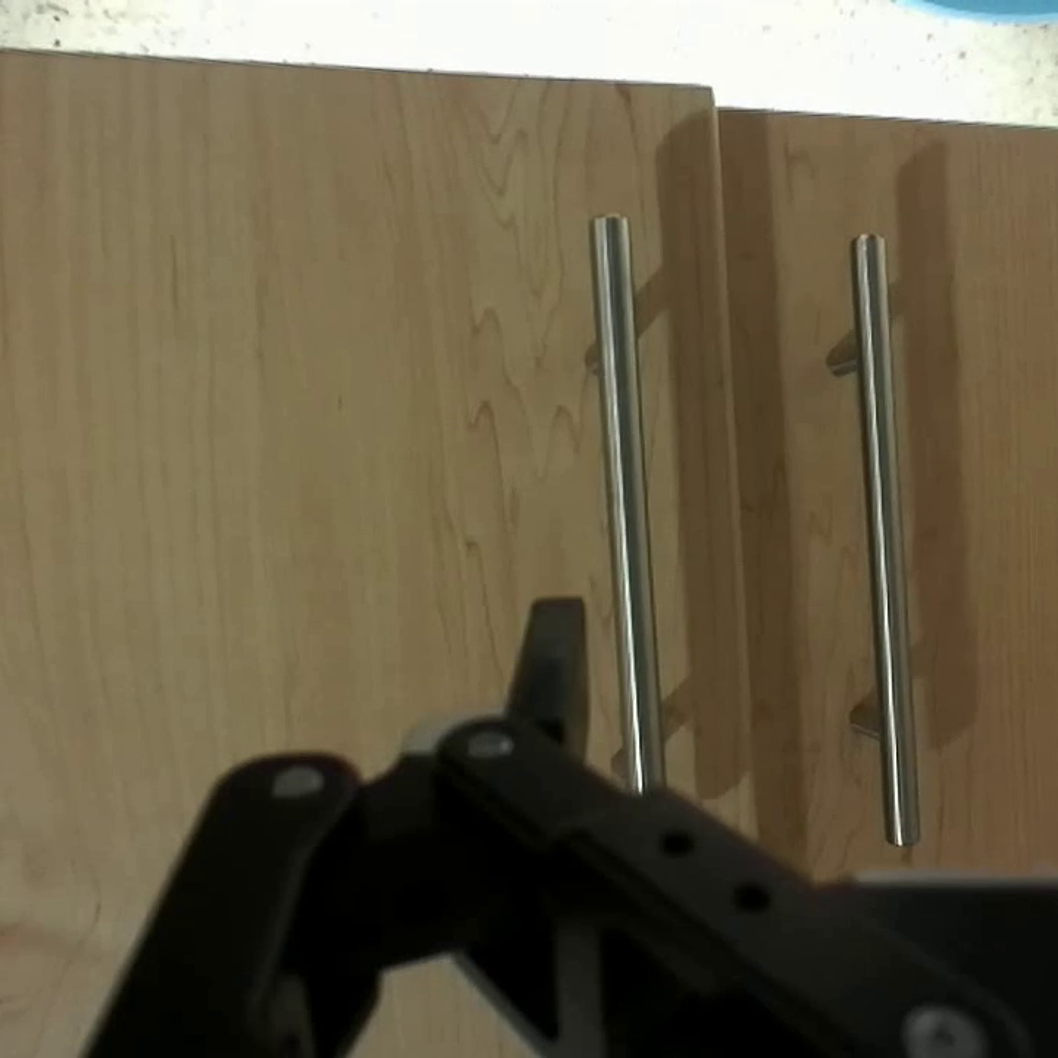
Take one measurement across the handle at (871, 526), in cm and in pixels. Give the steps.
True size ~ 20.3 cm
Edges: (853, 241), (893, 843)
Size in the image = sqrt((893 - 853)**2 + (843 - 241)**2) = 603 px
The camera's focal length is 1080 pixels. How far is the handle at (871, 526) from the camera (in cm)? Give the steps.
Distance from the camera = focal length * true size / size in the image = 1080 * 20.3 / 603 = 36.4 cm
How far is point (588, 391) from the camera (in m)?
0.36
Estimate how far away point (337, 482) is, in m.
0.33
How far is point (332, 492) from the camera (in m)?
0.33
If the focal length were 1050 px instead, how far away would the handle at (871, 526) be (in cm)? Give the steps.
Distance from the camera = focal length * true size / size in the image = 1050 * 20.3 / 603 = 35.3 cm
